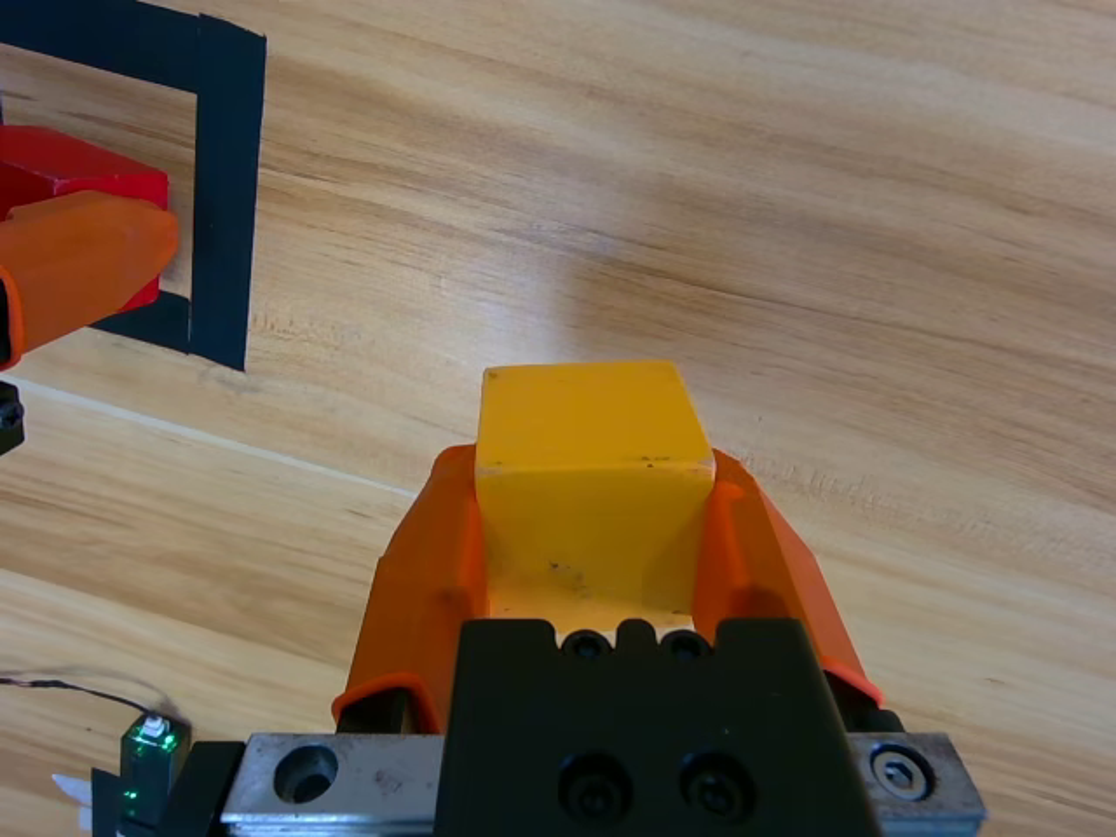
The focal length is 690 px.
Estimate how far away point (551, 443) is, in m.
0.125
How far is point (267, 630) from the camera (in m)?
0.277
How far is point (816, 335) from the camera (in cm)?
20.2
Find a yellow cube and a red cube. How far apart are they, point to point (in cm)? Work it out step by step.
Yellow cube: pixel (595, 457), depth ~ 12.1 cm
Red cube: pixel (44, 164), depth ~ 17.0 cm
Offset in the image plane ~ 15.4 cm
Depth offset = 17.0 - 12.1 = 4.9 cm
Straight-line distance = sqrt(offset in the image plane**2 + depth offset**2) = sqrt(15.4**2 + 4.9**2) = 16.2 cm
